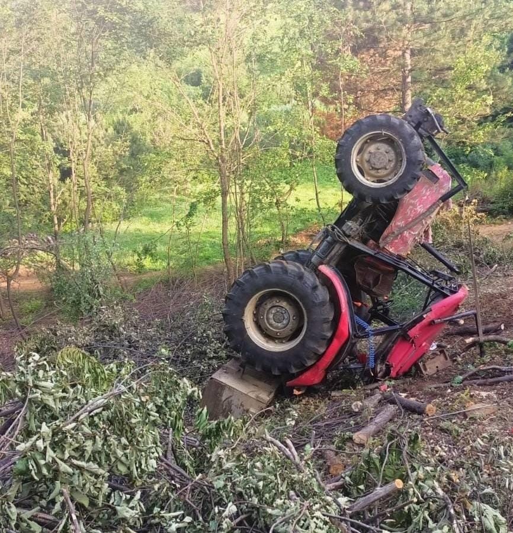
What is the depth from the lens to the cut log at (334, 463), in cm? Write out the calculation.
Edge pixels: (333, 451), (333, 476)
True size parallel to the image plane ≈ 16.9 cm
Size in the image = 476 - 451 = 25 px
Focal length ≈ 500 px
Distance from the camera = focal length · true size / size in the image = 500 · 16.9 / 25 = 338.0 cm
